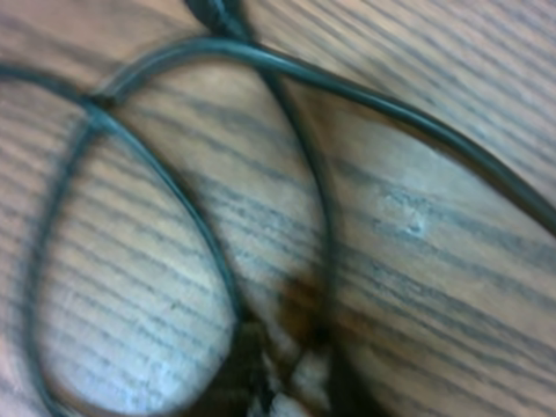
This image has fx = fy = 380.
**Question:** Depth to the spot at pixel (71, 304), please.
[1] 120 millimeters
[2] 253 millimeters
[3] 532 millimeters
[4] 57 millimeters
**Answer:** [1]

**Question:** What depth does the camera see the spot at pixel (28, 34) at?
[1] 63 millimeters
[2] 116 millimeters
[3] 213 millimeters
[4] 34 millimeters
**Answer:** [2]

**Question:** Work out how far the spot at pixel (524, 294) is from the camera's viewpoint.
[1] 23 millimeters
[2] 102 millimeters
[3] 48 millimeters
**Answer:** [2]

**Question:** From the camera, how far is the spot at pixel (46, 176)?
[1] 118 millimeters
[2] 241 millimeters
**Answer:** [1]

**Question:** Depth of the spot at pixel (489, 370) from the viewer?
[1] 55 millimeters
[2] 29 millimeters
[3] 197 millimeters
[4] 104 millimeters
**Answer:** [4]

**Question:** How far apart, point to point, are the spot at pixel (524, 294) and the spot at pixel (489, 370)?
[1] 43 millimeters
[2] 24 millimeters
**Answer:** [2]

